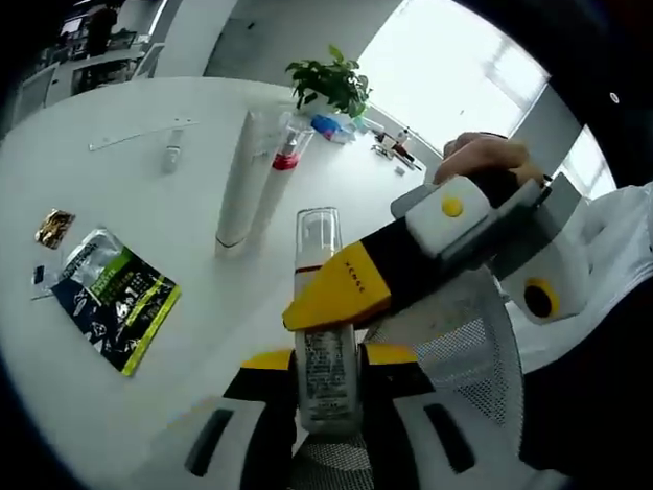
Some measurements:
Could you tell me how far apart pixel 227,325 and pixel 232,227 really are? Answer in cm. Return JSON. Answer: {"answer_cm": 10.2}
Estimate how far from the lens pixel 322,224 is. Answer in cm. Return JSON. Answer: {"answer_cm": 13.2}
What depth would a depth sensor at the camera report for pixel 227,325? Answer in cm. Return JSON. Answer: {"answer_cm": 20.3}
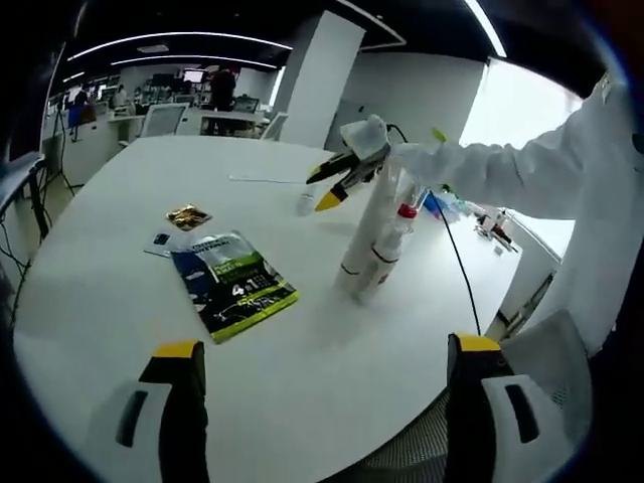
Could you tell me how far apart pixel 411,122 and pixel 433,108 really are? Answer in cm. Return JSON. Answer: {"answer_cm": 40.4}
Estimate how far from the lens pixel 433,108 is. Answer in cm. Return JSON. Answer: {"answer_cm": 214.5}
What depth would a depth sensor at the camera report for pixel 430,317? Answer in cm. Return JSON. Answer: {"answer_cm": 29.2}
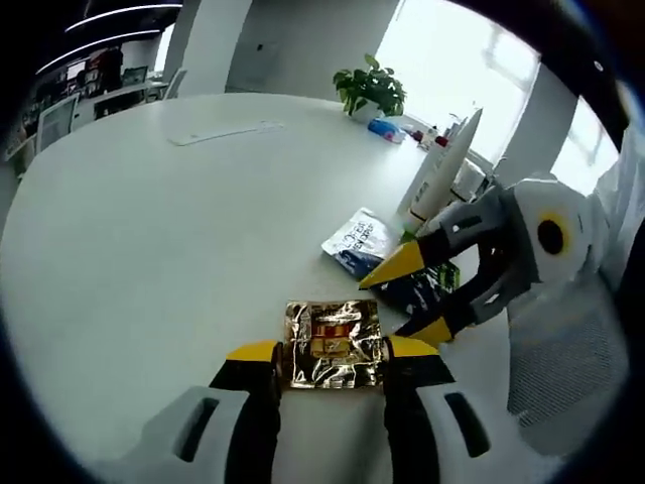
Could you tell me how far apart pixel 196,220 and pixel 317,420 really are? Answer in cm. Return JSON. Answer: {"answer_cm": 19.1}
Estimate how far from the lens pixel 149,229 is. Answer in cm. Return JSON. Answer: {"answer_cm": 14.6}
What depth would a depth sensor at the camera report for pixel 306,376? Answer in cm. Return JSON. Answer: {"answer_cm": 10.0}
